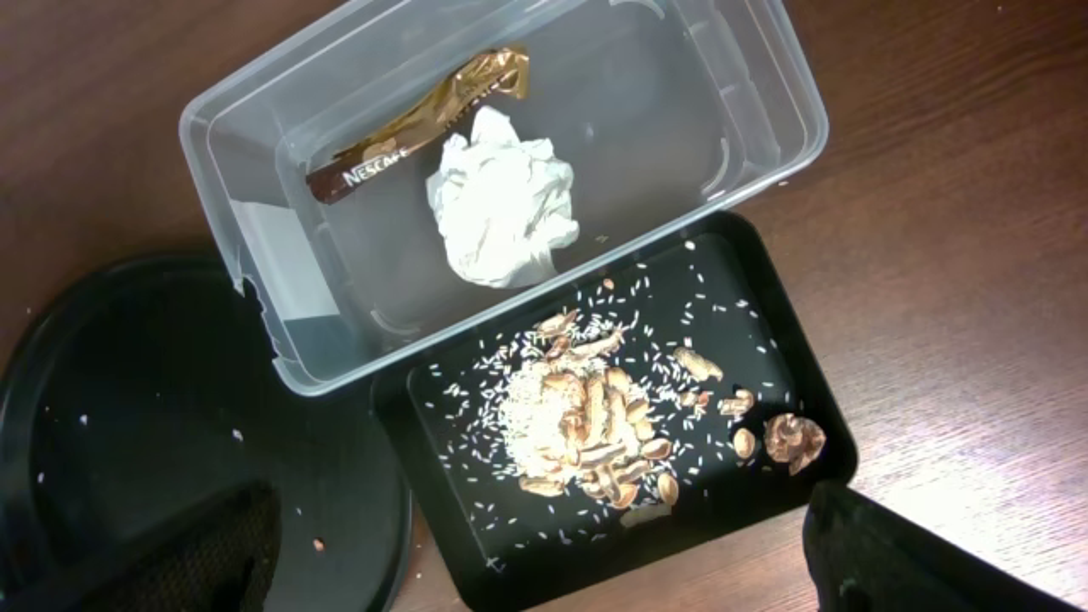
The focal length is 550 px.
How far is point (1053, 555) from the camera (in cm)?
34.6
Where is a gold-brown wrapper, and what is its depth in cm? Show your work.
Pixel: (417, 124)
Opposite edges: (308, 182), (528, 60)
Size in the image = sqrt((528 - 308)^2 + (182 - 60)^2) = 252 px
True size ≈ 17.3 cm
Distance = focal length * true size / size in the image = 550 * 17.3 / 252 = 37.8 cm
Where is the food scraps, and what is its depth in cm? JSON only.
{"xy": [575, 422], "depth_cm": 38.4}
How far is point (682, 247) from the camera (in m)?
0.374
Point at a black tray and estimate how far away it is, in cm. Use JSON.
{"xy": [801, 366], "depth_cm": 35.5}
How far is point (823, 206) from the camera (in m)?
0.359
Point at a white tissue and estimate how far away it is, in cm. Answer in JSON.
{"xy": [500, 199], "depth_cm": 34.0}
